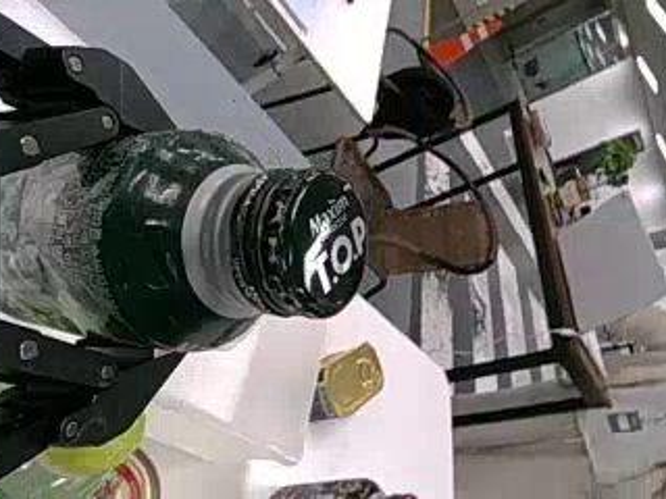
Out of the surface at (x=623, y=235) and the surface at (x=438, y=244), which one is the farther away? surface at (x=438, y=244)
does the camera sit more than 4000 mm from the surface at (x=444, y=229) No
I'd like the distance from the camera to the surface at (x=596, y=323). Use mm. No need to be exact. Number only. 1056
